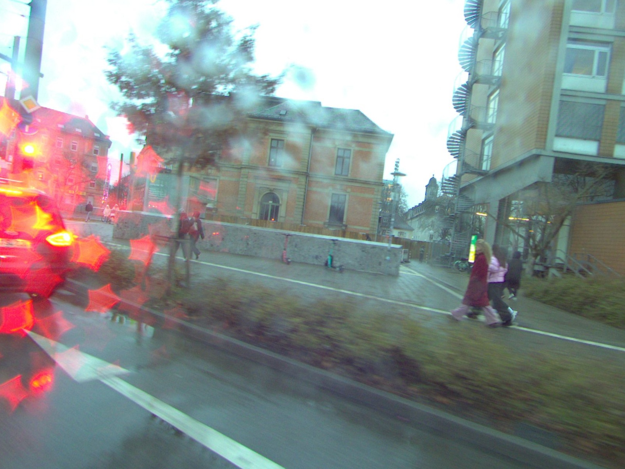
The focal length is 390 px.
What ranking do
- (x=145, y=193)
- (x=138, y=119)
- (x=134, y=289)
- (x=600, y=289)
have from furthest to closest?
(x=145, y=193), (x=600, y=289), (x=134, y=289), (x=138, y=119)

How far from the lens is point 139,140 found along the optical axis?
7025 mm

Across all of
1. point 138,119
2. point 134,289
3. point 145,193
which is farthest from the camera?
point 145,193

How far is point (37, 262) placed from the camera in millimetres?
5505

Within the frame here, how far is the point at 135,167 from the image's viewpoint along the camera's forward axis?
20.9 m

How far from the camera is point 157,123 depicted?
250 inches

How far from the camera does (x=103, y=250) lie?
9.46 m

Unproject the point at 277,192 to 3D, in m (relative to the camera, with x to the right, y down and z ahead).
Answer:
(-3.22, -3.66, 35.44)

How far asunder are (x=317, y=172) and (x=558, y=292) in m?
25.4

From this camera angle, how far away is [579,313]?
11670 millimetres

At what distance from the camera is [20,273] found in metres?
5.31

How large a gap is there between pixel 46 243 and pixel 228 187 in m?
31.8

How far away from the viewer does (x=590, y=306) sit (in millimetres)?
11486

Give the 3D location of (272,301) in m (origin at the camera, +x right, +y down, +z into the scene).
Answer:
(-0.68, 1.09, 6.52)

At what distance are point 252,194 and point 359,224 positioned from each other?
1019 centimetres

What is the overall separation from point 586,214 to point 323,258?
680 inches

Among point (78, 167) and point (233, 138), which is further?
point (78, 167)

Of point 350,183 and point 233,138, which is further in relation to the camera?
point 350,183

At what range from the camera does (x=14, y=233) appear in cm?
528

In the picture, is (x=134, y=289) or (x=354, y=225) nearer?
(x=134, y=289)

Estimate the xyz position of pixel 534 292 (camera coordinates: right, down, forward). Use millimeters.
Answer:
(8919, 2231, 15172)

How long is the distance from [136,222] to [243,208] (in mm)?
16351

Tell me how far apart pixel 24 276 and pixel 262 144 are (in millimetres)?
4426
